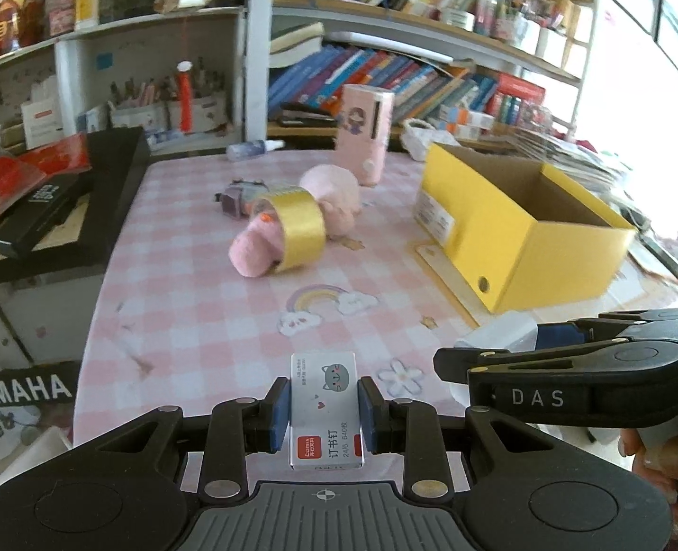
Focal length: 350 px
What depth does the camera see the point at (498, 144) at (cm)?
91
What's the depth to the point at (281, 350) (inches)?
12
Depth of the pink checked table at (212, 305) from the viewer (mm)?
329
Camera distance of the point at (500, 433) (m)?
0.08
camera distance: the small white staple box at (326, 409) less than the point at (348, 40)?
Yes
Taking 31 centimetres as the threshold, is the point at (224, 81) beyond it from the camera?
Yes
